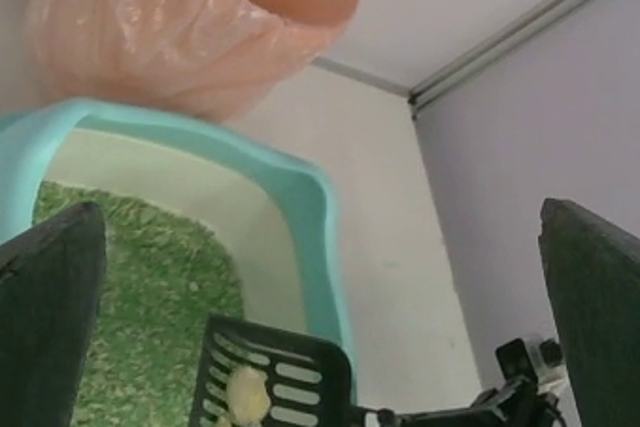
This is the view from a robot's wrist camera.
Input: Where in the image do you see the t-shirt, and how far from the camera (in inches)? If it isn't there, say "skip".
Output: skip
